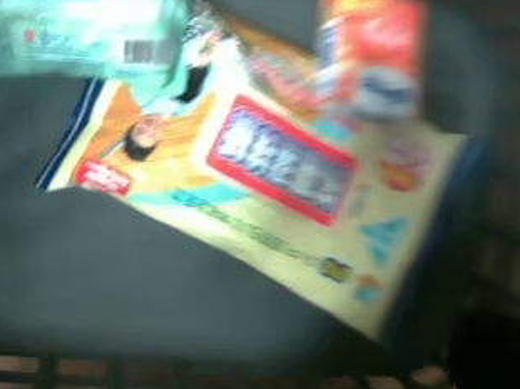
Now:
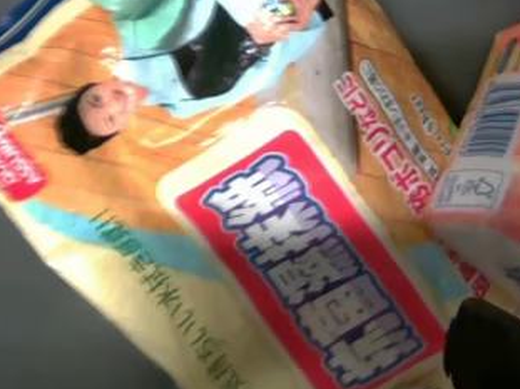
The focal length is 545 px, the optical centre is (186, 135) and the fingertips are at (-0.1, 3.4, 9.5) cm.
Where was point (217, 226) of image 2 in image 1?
[230, 165]
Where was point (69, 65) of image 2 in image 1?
[120, 122]
